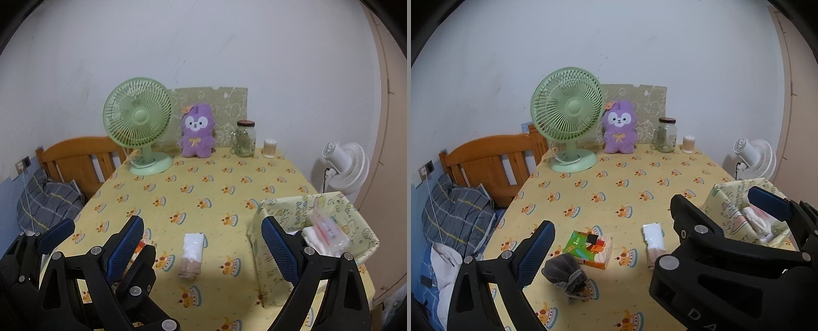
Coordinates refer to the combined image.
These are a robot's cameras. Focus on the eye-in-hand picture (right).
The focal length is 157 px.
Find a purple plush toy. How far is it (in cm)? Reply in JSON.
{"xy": [619, 127], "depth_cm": 57.7}
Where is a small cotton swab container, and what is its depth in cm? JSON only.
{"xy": [688, 144], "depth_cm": 61.0}
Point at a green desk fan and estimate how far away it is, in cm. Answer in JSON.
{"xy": [567, 115], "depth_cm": 36.6}
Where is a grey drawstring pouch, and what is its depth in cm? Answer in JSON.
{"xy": [566, 274], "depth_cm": 17.2}
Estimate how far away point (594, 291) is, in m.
0.18
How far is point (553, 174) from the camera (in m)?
0.49
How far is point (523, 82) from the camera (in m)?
0.52
